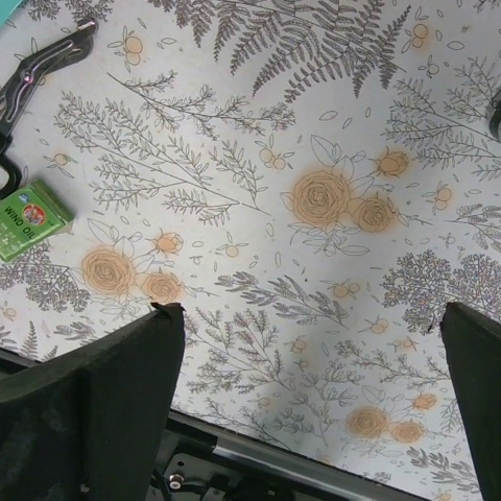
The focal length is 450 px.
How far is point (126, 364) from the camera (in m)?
0.104
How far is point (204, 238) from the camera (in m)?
0.334
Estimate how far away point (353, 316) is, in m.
0.366
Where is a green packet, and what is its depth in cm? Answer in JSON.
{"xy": [29, 214], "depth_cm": 30.5}
